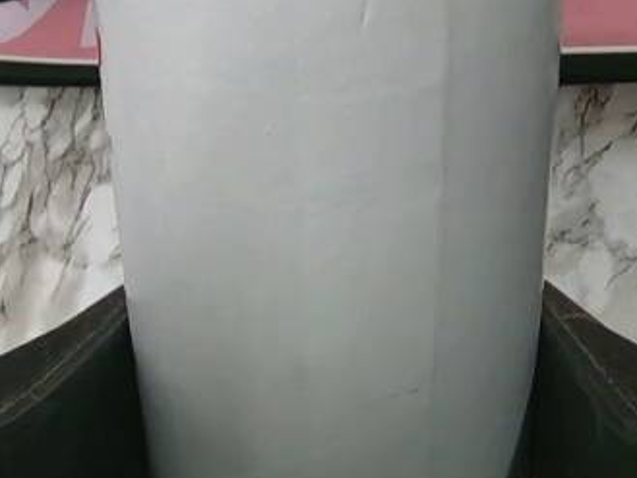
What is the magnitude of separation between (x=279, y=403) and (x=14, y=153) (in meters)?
0.35

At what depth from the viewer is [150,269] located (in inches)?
3.75

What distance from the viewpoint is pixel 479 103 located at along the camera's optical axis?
82 mm

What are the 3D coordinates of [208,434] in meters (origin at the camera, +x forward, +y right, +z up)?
(0.097, -0.014, -0.024)

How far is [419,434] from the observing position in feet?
0.31

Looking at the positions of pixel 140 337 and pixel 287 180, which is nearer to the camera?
pixel 287 180

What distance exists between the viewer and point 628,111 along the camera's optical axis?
0.34 meters

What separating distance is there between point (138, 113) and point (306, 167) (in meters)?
0.02

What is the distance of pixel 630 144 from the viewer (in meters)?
0.33

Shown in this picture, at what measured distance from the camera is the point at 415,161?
0.266 feet

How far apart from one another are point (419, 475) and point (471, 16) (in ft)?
0.18

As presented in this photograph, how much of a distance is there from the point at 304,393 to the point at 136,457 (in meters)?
0.04

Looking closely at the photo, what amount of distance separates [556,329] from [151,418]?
60 mm

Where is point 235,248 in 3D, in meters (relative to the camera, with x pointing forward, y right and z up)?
(0.086, -0.009, -0.001)

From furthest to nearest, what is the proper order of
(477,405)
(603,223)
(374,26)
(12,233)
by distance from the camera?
(12,233)
(603,223)
(477,405)
(374,26)

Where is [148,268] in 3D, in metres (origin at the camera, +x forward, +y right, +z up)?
(0.096, -0.021, -0.003)

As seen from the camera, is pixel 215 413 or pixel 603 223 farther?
pixel 603 223

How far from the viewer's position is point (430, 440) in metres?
0.09

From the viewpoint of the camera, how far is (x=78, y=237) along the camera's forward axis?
1.240ft

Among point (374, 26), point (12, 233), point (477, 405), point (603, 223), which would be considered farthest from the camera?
point (12, 233)

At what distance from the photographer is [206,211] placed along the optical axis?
0.09 meters
